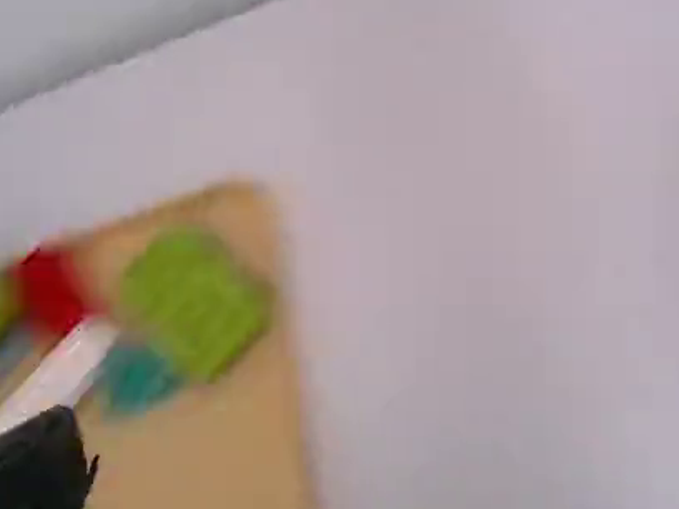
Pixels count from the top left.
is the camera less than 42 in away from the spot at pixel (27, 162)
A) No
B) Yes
B)
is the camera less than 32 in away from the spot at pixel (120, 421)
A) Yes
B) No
A)
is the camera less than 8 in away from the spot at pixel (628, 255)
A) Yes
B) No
B)
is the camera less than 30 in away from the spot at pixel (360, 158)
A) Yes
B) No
A)
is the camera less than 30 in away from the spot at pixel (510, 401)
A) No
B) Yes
B)
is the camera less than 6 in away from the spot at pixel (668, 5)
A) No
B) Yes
A)
